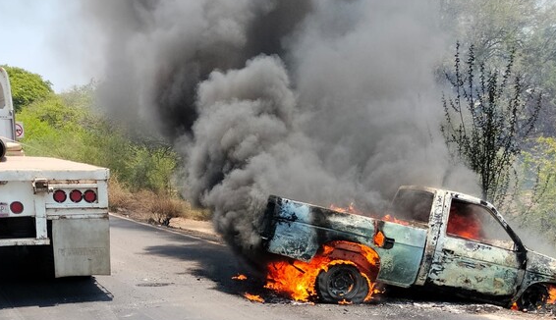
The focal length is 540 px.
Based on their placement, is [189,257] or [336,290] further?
[189,257]

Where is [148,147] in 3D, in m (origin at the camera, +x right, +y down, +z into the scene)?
(-4.07, -0.39, 16.99)

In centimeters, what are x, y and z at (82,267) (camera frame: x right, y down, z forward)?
(-209, 115, 574)

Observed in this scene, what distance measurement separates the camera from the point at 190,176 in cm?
820

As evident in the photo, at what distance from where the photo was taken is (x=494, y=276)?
653 centimetres

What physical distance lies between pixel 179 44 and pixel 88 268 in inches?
201

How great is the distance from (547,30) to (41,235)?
18678 millimetres

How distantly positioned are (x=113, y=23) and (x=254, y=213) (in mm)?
6824

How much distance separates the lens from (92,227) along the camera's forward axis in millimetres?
5779

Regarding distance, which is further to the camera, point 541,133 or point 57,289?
point 541,133

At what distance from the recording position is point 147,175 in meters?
17.7

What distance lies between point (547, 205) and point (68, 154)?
17.4 m

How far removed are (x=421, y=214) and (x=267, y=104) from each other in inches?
116

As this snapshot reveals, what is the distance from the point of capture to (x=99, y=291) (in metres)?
6.33

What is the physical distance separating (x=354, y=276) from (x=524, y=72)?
14.9 metres

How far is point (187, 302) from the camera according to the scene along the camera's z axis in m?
6.01

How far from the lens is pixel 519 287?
21.7ft

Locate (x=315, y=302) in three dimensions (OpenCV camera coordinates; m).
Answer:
(0.44, 1.66, 6.30)

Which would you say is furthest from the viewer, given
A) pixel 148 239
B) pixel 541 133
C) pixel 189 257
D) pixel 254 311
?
pixel 541 133

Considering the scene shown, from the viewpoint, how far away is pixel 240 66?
973 cm

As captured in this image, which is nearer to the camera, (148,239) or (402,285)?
(402,285)

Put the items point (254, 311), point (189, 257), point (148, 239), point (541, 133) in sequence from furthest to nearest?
point (541, 133) → point (148, 239) → point (189, 257) → point (254, 311)

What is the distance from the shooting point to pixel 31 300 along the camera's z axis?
5831 mm
